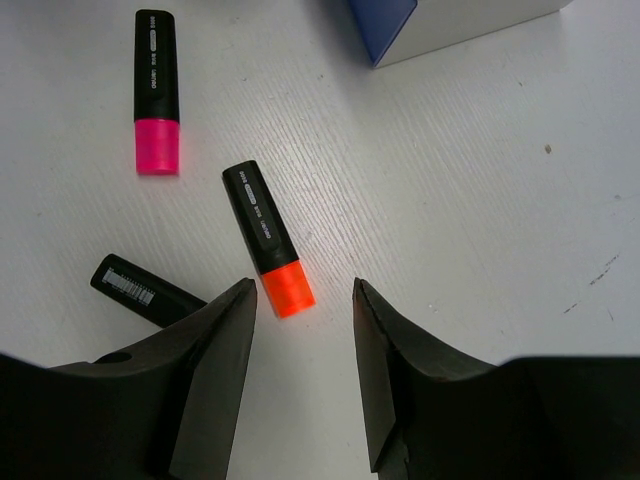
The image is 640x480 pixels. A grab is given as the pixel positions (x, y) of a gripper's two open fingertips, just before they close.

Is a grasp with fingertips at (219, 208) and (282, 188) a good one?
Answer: Yes

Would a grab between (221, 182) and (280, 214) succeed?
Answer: No

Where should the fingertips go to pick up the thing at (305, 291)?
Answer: [[234, 251], [301, 225]]

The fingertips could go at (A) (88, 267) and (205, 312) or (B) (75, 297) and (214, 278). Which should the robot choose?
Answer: A

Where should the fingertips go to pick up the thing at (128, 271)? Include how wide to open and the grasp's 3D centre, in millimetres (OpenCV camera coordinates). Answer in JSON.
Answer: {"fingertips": [[126, 326], [165, 259]], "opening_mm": 49, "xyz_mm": [-112, 30, 252]}

